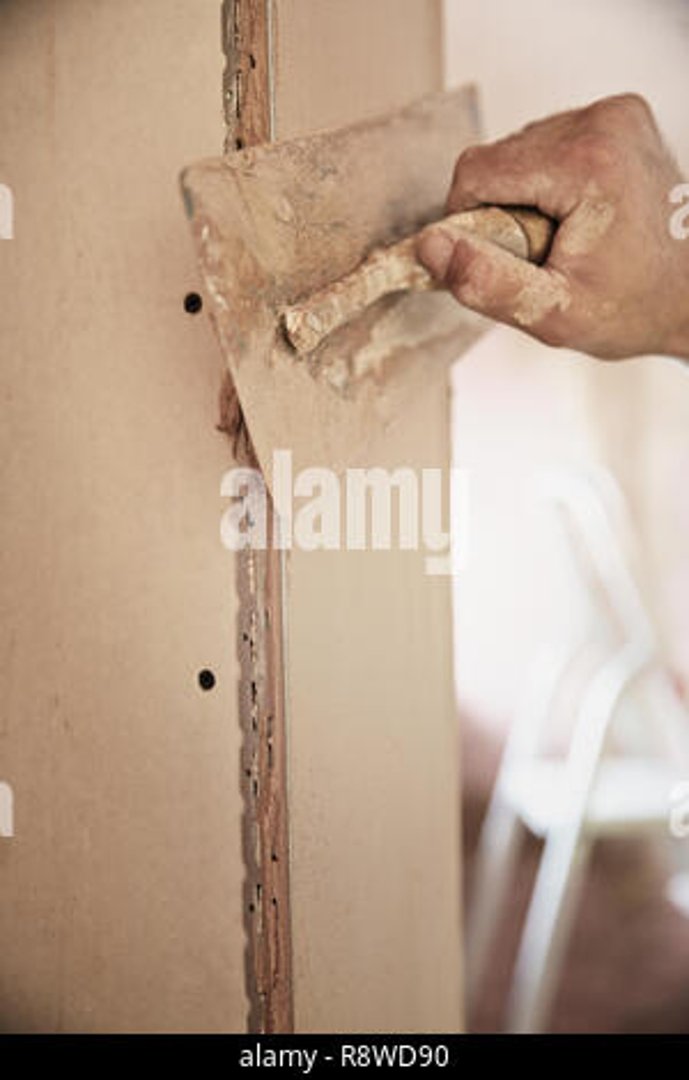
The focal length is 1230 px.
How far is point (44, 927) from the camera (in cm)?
75.4
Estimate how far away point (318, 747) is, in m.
0.703
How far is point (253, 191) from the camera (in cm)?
61.2
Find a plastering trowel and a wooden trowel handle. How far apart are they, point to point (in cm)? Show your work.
Plastering trowel: at (338, 274), depth ≈ 65.4 cm
Wooden trowel handle: at (409, 270), depth ≈ 64.7 cm
Difference across the image ≈ 3.7 cm
Depth difference = 65.4 - 64.7 = 0.7 cm
Total distance = √(difference across the image² + depth difference²) = √(3.7² + 0.7²) = 3.8 cm
